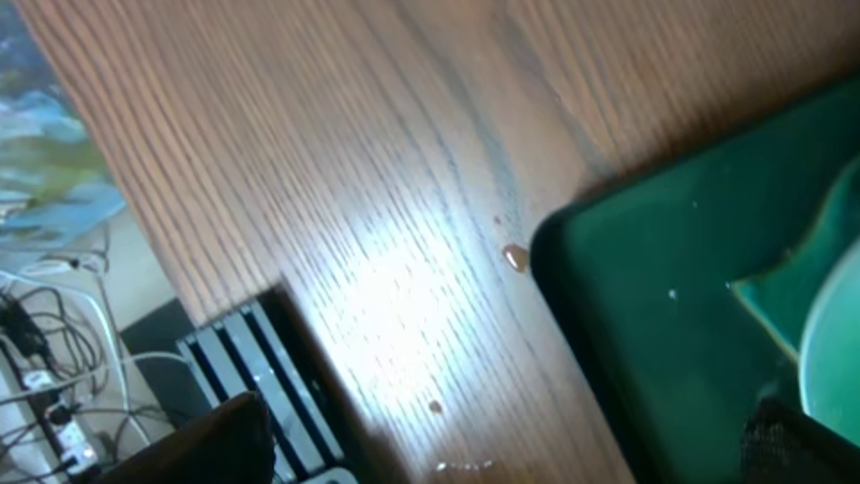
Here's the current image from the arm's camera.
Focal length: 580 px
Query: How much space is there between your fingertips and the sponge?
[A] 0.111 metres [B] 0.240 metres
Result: [B]
